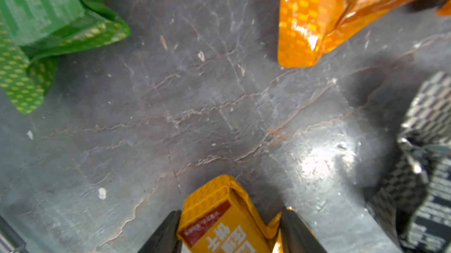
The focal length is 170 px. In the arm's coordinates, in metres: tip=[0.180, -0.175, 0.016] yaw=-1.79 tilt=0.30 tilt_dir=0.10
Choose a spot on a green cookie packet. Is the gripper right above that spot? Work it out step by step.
Green cookie packet: at (46, 18)
Going straight down, the gripper lands at: (229, 222)
Offset right in the image: about -0.084 m
Offset up in the image: about 0.099 m
Image right, in the arm's axes = (cos(yaw), sin(yaw)) = (cos(-1.79), sin(-1.79)) = (-0.217, -0.976)
Image up, in the arm's axes = (-sin(yaw), cos(yaw)) = (0.976, -0.217)
Move = offset right * image right + offset up * image up = -0.084 * (-0.217, -0.976) + 0.099 * (0.976, -0.217) = (0.115, 0.061) m
Target = tip + move = (0.180, -0.175) + (0.115, 0.061) = (0.295, -0.114) m
Distance to move = sqrt(0.115^2 + 0.061^2) = 0.130 m
Lined up (within 0.02 m)? 0.130 >= 0.02, so no
